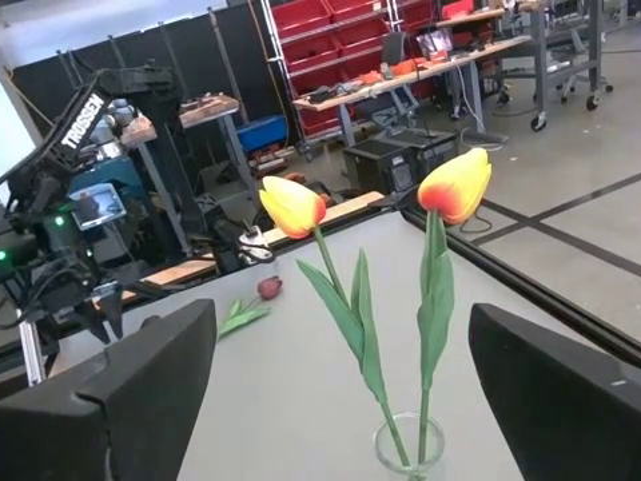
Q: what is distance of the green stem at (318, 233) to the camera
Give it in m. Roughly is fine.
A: 0.29
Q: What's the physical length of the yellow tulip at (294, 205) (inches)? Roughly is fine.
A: 2
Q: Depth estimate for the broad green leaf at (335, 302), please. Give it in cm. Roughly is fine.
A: 29
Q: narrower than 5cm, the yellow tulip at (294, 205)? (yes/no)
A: Yes.
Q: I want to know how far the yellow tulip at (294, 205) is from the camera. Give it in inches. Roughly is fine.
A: 11
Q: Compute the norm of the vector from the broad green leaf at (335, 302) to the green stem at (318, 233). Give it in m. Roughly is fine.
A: 0.05
